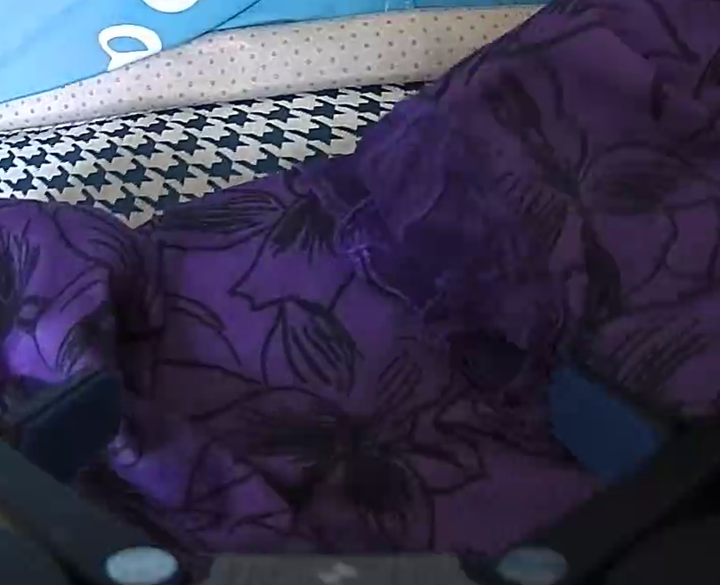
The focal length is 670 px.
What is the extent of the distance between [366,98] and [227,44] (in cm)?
8.4

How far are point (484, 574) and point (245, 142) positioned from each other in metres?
0.321

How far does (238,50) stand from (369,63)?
2.92 inches

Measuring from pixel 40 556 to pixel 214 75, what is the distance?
13.03 inches

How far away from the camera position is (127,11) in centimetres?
33.7

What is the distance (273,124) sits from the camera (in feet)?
1.177

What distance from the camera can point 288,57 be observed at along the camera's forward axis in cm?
34.8

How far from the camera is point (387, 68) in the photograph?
1.126 ft

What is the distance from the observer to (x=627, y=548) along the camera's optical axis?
0.222ft

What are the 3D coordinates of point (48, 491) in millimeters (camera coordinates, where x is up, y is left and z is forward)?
(-25, 38, 73)

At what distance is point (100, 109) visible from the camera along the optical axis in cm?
36.1

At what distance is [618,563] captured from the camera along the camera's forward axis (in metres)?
0.065

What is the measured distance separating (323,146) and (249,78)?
59 mm

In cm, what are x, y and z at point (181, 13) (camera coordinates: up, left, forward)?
(15.3, 10.0, 33.7)

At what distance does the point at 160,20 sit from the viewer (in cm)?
33.9

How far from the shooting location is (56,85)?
0.357 meters

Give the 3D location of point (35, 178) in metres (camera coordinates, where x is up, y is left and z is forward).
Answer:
(0.065, 0.197, 0.365)
